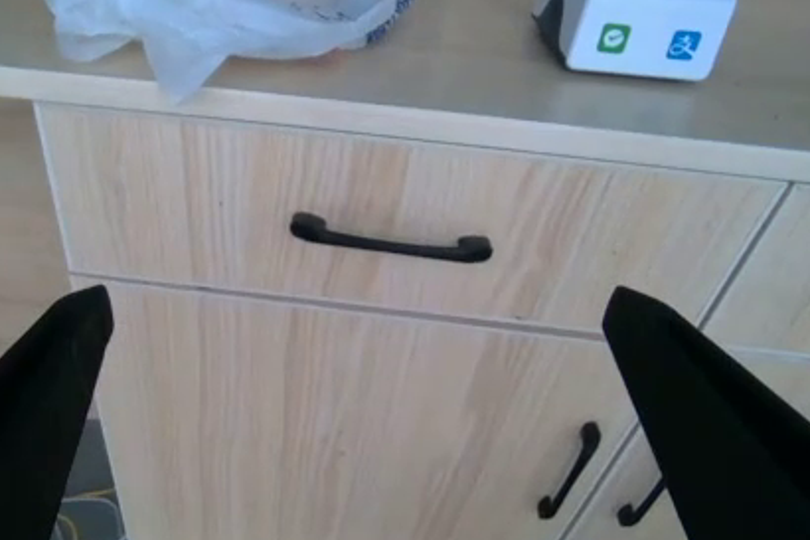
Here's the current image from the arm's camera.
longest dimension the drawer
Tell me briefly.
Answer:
427 millimetres end to end.
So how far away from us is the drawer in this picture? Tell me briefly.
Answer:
Approximately 392 millimetres.
